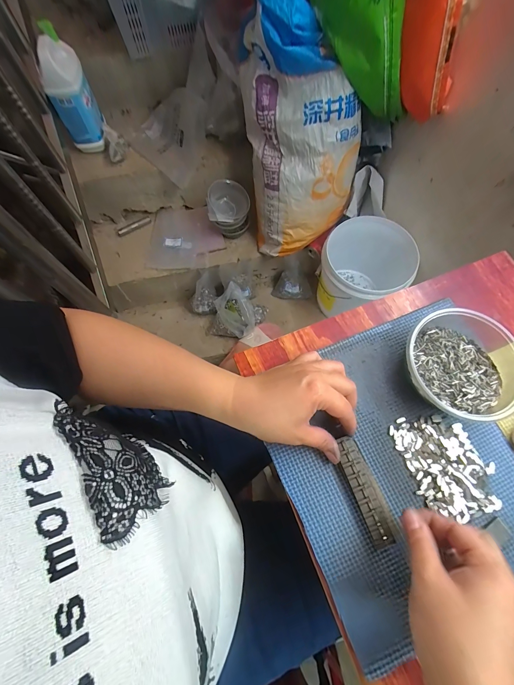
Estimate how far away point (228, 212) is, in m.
0.86
